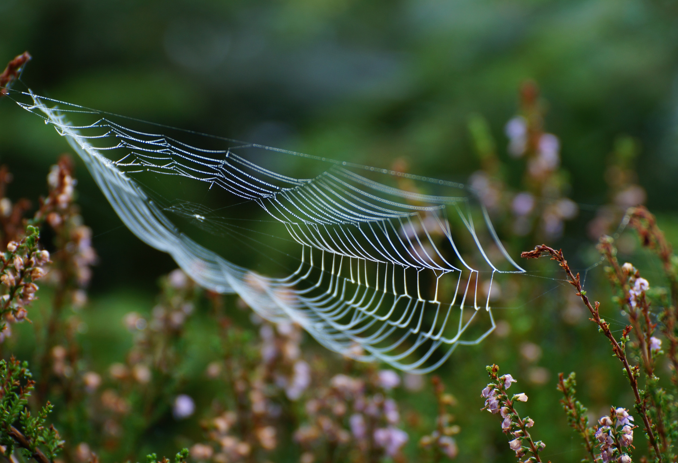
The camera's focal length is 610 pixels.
Find which of the spot at (148, 333) and the spot at (573, 356) lies farther from the camera. -> The spot at (573, 356)
Find which of the spiral web thread at (328, 234) and the spot at (367, 372) lies farther from the camera. -> The spiral web thread at (328, 234)
Is the spot at (520, 358) out past 300 mm from the camera? Reply YES or NO. -> NO
Checking: how far is the spiral web thread at (328, 234) from the spot at (148, 333)? -> 54 mm
Could you work out the distance between the spot at (520, 358) and the spot at (367, 372)? -> 54 mm
